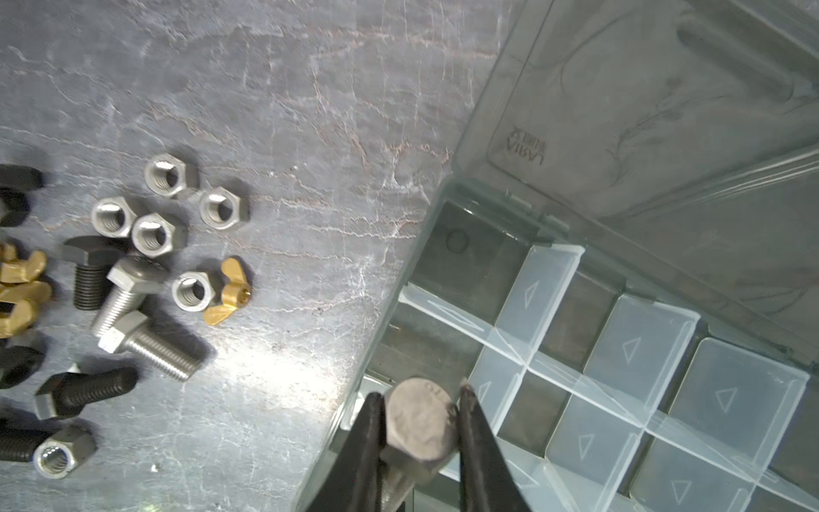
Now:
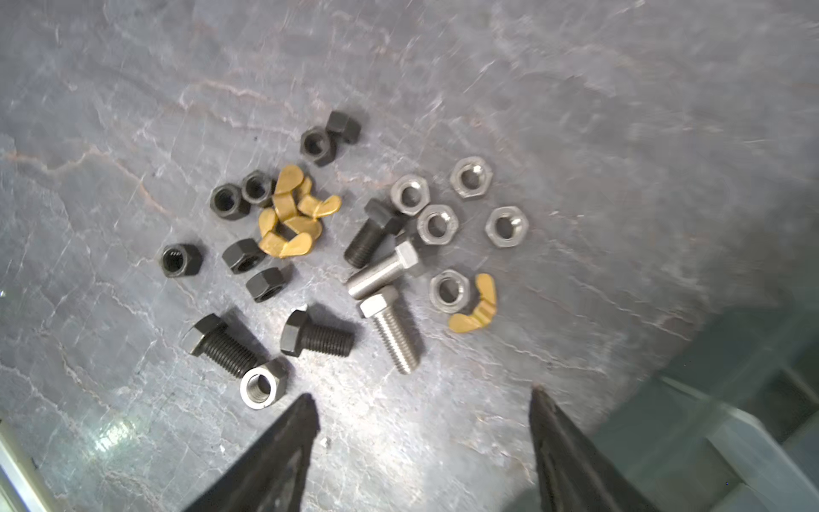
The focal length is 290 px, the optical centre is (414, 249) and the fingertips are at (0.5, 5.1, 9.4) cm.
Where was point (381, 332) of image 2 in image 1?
[145, 357]
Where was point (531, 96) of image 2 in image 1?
[203, 64]
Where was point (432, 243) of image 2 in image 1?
[157, 254]
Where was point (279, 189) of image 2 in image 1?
out of view
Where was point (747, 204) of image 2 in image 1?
[432, 96]
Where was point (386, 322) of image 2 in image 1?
[141, 346]
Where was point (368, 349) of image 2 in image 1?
[155, 373]
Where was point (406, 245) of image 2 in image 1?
[116, 271]
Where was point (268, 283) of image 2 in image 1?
[2, 366]
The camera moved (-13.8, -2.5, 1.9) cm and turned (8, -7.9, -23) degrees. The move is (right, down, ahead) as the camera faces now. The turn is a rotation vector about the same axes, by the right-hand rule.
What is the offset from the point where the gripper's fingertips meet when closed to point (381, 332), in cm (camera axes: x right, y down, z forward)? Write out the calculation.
In image 1: (145, 357)
Lens distortion: small
Without the rotation = (145, 357) rotated by (-8, 7.9, 23) degrees = (178, 289)
Parallax in x = 178 - 381 = -203 px
Pixels from centre = 178 - 414 = -236 px
Depth = (focal length × move right - pixels from centre × move ahead) / parallax = (290 × (-13.8) - (-236) × 1.9) / (-203) = (-4002 - (-448.4)) / (-203) = -3553.6 / (-203) = 17.5 cm
Right of the camera ≈ -2.0 cm
Down from the camera ≈ 4.7 cm
From the fingertips = (right, down, depth) - fingertips = (-2.0, 4.7, 17.5) - (0.5, 5.1, 9.4) = (-2.5, -0.4, 8.1) cm
Would the fingertips close on that exact spot? no
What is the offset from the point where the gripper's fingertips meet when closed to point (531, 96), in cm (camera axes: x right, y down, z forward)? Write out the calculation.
In image 1: (203, 64)
Lens distortion: small
Without the rotation = (203, 64) rotated by (-8, 7.9, 23) degrees = (339, 76)
Parallax in x = 339 - 531 = -192 px
Pixels from centre = 339 - 414 = -75 px
Depth = (focal length × move right - pixels from centre × move ahead) / parallax = (290 × (-13.8) - (-75) × 1.9) / (-192) = (-4002 - (-142.5)) / (-192) = -3859.5 / (-192) = 20.1 cm
Right of the camera ≈ 8.1 cm
Down from the camera ≈ -9.9 cm
From the fingertips = (right, down, depth) - fingertips = (8.1, -9.9, 20.1) - (0.5, 5.1, 9.4) = (7.6, -15.0, 10.7) cm
Would the fingertips close on that exact spot? no
